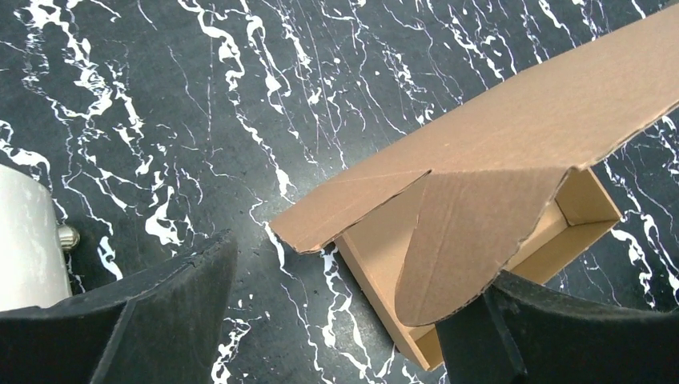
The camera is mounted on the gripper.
(1) After exchanging the two side halves of this picture, would the right half contain the part of the paper box seen at [477, 200]?
Solution: no
(2) If the camera had to dodge the white cylinder seen at [34, 275], which way should it dodge, right or left?
Solution: right
(3) Which way, right or left, is the wrong direction to pan the camera to centre the white cylinder seen at [34, 275]?
Solution: right
